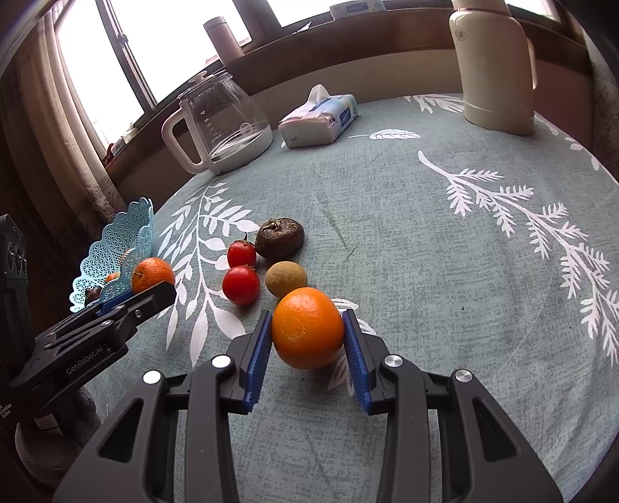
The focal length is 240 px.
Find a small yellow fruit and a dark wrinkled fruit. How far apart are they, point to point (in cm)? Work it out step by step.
Small yellow fruit: at (284, 276), depth ≈ 15.5 cm
Dark wrinkled fruit: at (280, 238), depth ≈ 18.9 cm
Difference across the image ≈ 2.8 cm
Depth difference = 18.9 − 15.5 = 3.4 cm
Distance = √(difference across the image² + depth difference²) = √(2.8² + 3.4²) = 4.4 cm
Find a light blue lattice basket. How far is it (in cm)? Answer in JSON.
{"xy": [125, 243], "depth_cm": 34.2}
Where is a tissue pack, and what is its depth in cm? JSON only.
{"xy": [317, 123], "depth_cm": 31.5}
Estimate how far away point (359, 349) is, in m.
0.087
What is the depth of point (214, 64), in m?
0.552
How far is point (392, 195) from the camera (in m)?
0.201
